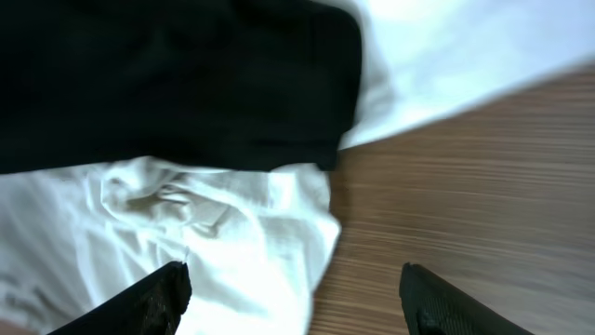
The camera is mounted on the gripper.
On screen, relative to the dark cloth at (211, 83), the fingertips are lower.
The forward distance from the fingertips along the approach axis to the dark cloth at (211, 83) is 118 mm.
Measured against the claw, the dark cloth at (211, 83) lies left.
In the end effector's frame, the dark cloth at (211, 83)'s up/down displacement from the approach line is 41 mm up.
